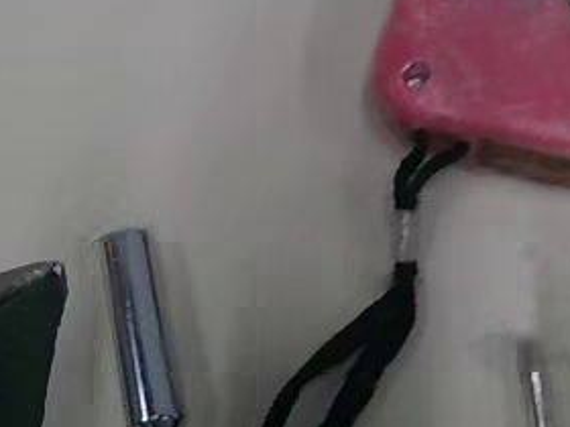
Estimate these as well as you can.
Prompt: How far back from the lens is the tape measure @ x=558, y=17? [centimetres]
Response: 13.0 cm.

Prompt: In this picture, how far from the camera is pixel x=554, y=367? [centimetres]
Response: 12.3 cm.

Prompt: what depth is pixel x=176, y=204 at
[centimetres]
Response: 13.6 cm.

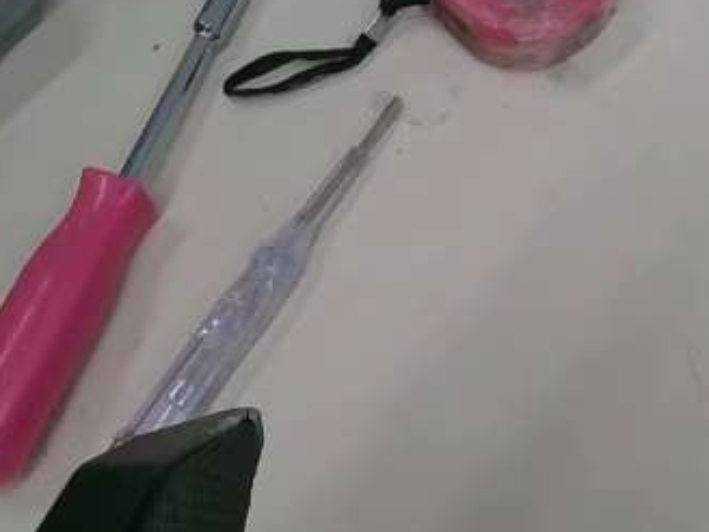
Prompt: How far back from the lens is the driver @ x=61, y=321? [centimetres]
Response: 22.5 cm.

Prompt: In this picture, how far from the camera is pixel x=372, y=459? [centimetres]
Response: 21.5 cm.

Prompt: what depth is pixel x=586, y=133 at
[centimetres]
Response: 24.9 cm.

